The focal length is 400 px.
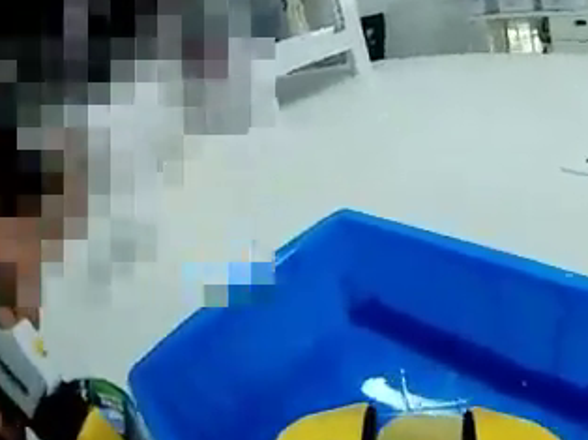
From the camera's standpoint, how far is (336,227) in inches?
9.57

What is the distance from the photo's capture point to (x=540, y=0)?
1.772m

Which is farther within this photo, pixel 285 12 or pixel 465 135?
pixel 285 12

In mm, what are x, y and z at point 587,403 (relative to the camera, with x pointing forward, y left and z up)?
(136, -132, -92)

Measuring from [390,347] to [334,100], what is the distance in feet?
2.468

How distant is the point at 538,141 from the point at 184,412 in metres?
0.441

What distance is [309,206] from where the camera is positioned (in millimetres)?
449

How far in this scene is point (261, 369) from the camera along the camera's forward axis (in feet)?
0.740

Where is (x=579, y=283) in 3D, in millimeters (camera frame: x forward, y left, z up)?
(125, -110, -26)

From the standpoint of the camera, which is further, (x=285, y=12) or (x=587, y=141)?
(x=285, y=12)

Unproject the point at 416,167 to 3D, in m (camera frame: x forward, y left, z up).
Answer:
(0.435, -0.139, 0.061)

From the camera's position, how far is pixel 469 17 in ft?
7.245

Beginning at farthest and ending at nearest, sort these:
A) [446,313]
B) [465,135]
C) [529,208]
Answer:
[465,135]
[529,208]
[446,313]

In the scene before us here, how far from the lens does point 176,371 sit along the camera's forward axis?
19.5 centimetres

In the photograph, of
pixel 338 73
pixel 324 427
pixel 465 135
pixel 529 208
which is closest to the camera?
pixel 324 427

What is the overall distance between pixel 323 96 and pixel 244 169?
1.355 feet

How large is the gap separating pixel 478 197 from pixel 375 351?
0.621ft

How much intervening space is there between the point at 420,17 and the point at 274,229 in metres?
2.484

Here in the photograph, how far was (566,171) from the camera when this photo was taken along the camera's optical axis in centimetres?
31.6

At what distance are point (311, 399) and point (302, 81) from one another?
1.231 metres

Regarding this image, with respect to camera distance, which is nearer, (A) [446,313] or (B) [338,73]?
(A) [446,313]

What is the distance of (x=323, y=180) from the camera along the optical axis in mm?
500

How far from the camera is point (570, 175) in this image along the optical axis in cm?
30.8
